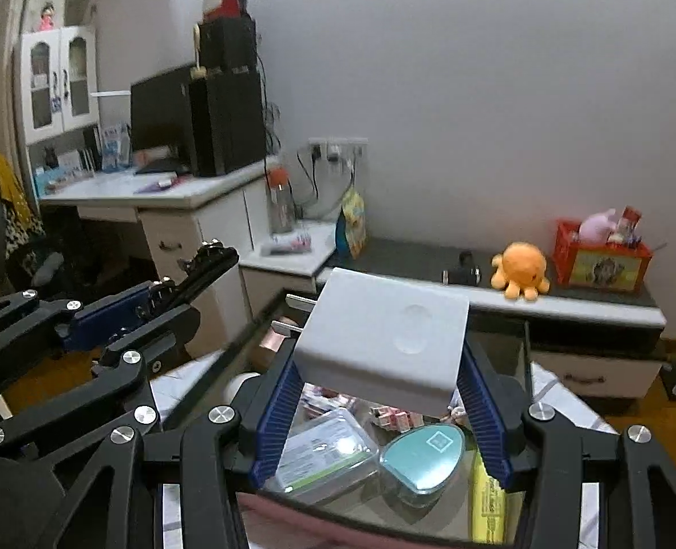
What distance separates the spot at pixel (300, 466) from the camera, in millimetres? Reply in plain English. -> The spot at pixel (300, 466) sits 231 millimetres from the camera.
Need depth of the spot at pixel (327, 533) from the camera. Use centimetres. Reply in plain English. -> The spot at pixel (327, 533) sits 19.8 centimetres from the camera.
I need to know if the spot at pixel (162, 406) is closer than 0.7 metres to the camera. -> Yes.
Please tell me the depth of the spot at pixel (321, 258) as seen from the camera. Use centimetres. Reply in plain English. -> The spot at pixel (321, 258) appears at a camera distance of 118.7 centimetres.
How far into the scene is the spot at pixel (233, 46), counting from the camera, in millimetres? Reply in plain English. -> The spot at pixel (233, 46) lies at roughly 1010 millimetres from the camera.
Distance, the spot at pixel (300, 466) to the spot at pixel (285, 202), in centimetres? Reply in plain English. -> Taking depth into account, the spot at pixel (300, 466) and the spot at pixel (285, 202) are 121.8 centimetres apart.
